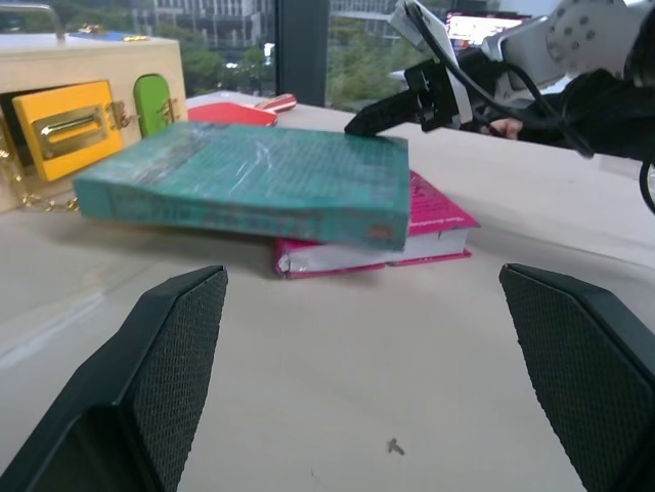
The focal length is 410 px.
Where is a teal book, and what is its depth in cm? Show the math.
Position in the image: (323, 187)
Opposite edges: (98, 163), (409, 196)
Span in the image = √((409 − 98)² + (196 − 163)²) = 313 px
True span ≈ 24.3 cm
Distance from the camera = focal length × true span / span in the image = 410 × 24.3 / 313 = 31.8 cm
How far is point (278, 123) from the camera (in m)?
0.658
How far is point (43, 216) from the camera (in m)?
0.343
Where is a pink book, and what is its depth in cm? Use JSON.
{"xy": [440, 226], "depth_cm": 30.3}
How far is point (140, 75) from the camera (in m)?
0.409
